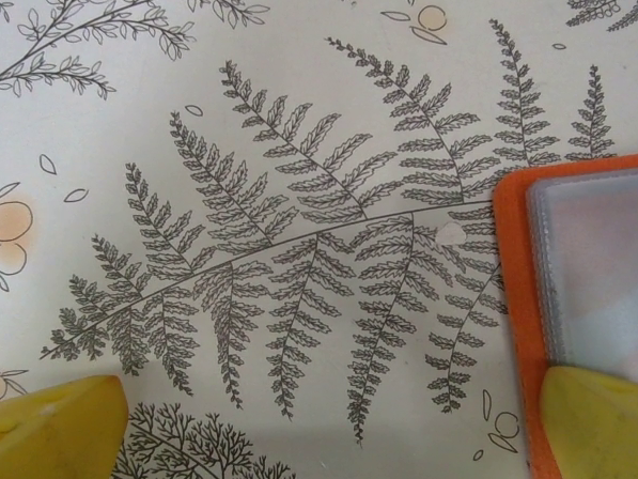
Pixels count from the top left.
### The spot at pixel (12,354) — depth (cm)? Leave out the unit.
11

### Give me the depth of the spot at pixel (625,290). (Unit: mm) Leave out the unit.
93

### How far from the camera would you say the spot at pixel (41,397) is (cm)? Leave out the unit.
8

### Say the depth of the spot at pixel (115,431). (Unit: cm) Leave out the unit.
9

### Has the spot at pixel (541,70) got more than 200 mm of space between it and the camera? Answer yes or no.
No.

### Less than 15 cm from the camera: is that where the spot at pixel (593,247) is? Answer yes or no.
Yes.

